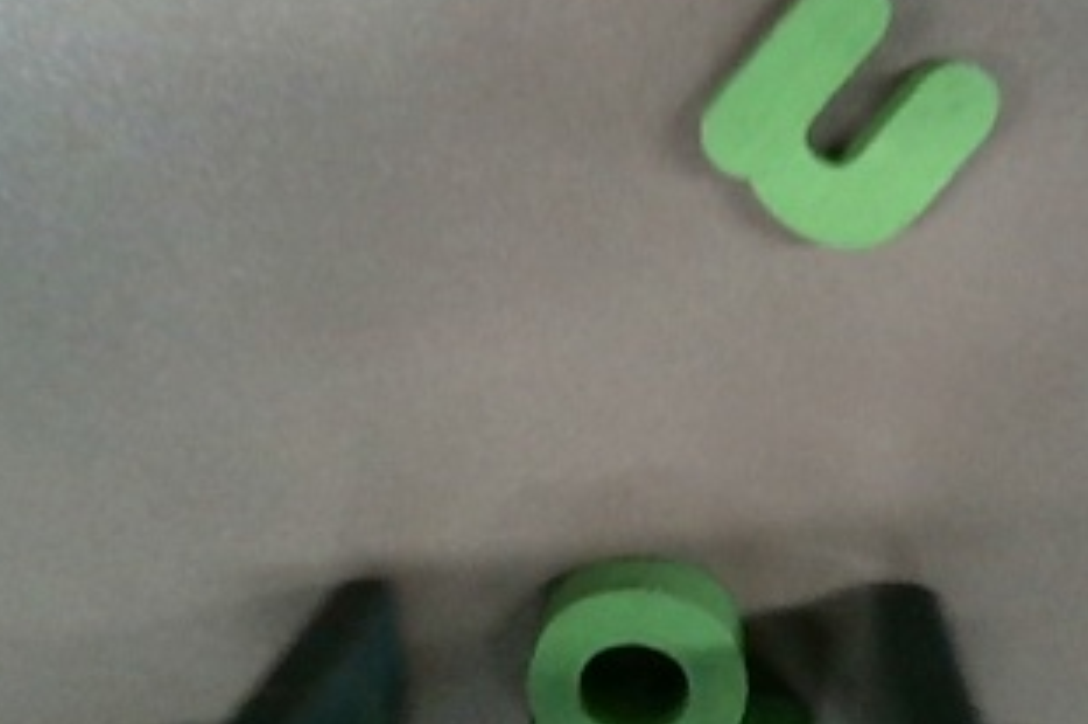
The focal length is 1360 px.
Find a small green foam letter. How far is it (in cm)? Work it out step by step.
Location: (855, 197)
Endpoints: (759, 43), (939, 193)
Apparent size = sqrt((939 - 759)^2 + (193 - 43)^2) = 234 px
Actual size: about 2.3 cm
Depth = focal length * actual size / apparent size = 1360 * 2.3 / 234 = 13.4 cm
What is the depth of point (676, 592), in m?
0.14
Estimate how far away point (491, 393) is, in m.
0.15
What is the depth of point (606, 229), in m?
0.14
